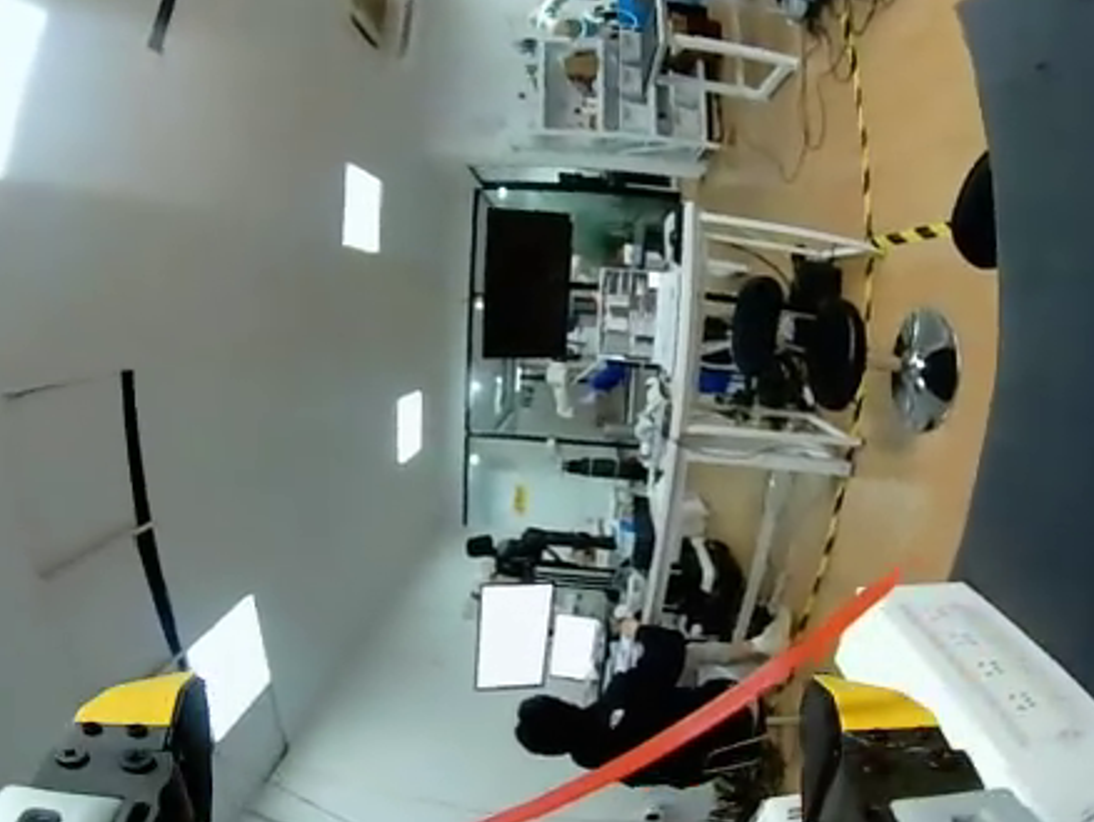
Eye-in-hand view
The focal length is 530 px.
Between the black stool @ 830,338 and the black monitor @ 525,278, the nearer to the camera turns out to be the black stool.
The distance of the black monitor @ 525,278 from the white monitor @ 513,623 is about 156.7 centimetres.
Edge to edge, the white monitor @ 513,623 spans 34.4 centimetres.
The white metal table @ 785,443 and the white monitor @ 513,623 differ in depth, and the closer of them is the white metal table.
